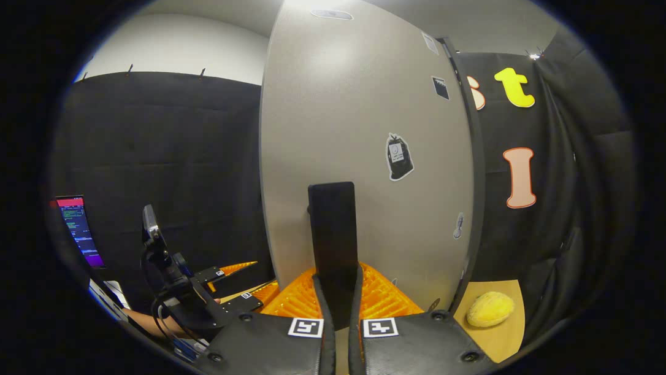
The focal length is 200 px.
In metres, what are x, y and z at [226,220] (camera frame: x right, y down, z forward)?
(-0.517, 0.185, 0.842)

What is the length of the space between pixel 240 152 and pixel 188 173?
292 millimetres

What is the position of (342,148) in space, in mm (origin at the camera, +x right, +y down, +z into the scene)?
(8, -35, 155)

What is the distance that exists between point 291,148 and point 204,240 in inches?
36.98

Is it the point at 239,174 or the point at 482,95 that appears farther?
the point at 239,174

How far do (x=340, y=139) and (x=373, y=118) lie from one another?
0.043 metres

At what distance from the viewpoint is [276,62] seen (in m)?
0.124

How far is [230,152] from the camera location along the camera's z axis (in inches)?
33.28

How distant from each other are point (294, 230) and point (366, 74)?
0.174m

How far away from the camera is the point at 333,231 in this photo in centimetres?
12.6

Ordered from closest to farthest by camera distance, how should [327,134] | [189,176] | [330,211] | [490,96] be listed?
[330,211] → [327,134] → [490,96] → [189,176]

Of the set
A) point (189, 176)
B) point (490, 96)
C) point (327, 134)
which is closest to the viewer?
point (327, 134)

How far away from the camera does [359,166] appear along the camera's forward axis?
0.161 meters

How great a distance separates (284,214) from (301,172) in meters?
0.036

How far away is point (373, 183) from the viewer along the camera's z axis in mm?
167

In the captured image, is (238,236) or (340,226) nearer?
(340,226)

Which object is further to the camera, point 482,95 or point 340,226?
point 482,95

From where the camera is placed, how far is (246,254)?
0.889m

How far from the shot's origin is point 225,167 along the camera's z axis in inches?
32.91

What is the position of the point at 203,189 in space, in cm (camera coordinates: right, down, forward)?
(-61.6, 1.8, 78.4)

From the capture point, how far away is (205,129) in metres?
0.773

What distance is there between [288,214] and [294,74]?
12.6 centimetres

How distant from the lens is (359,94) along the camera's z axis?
158 mm
